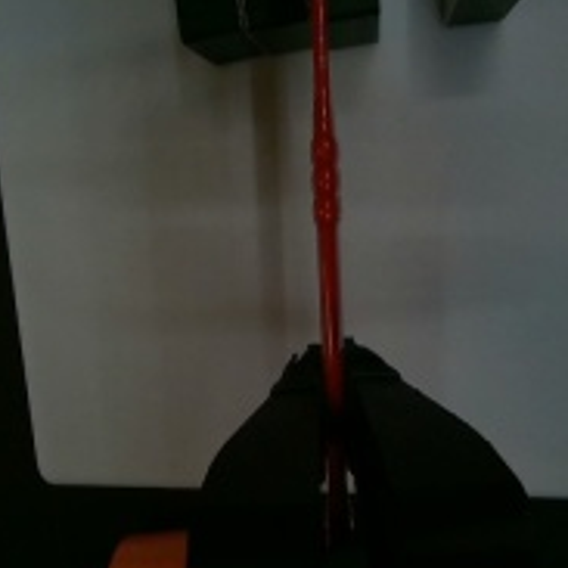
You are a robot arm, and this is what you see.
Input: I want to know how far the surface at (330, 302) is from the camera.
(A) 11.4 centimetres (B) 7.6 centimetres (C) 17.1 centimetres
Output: A
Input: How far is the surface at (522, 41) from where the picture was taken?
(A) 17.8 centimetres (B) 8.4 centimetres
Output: A
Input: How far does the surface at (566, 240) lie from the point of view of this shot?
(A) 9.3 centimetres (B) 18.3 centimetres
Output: B
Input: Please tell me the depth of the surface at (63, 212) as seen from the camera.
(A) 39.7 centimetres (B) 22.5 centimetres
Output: B
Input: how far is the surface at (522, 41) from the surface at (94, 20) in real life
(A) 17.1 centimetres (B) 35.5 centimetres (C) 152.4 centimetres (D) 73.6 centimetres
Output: A
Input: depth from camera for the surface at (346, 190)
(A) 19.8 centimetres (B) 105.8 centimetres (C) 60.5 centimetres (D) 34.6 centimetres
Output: A
